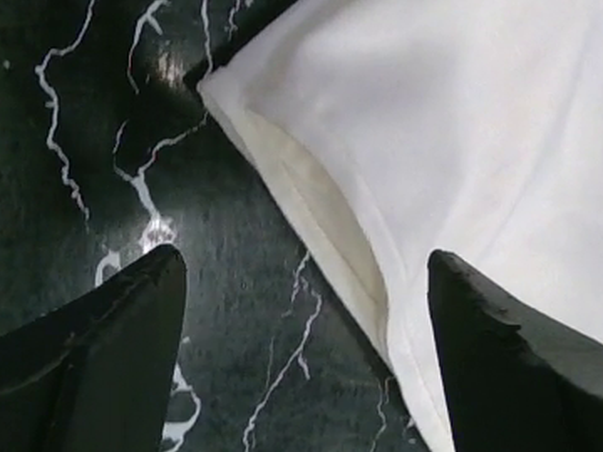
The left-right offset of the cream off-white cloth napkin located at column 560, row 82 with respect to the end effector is 9.0 cm right.
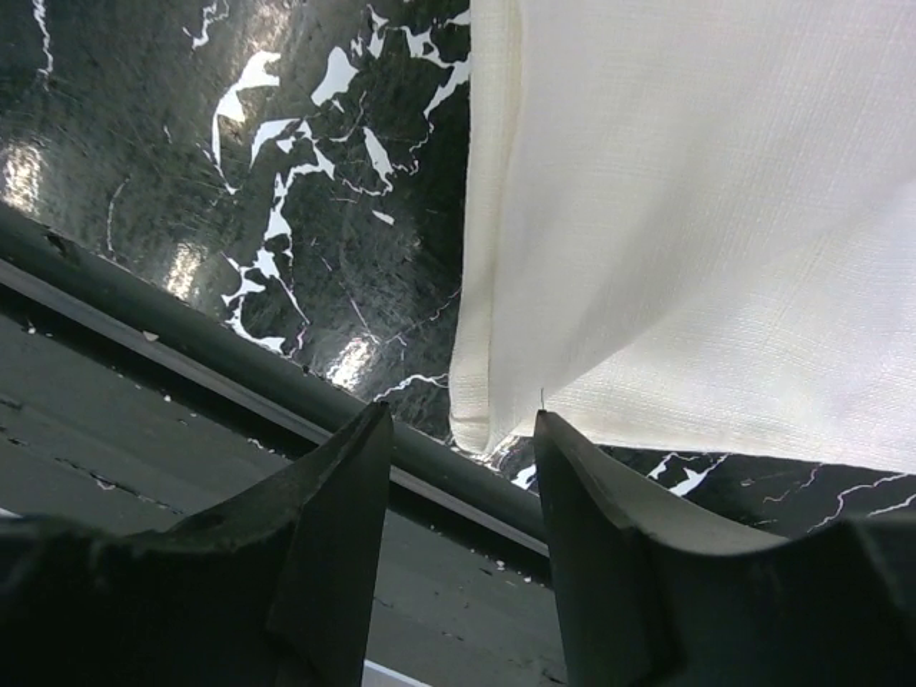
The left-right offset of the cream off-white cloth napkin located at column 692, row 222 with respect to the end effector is 5.7 cm right.
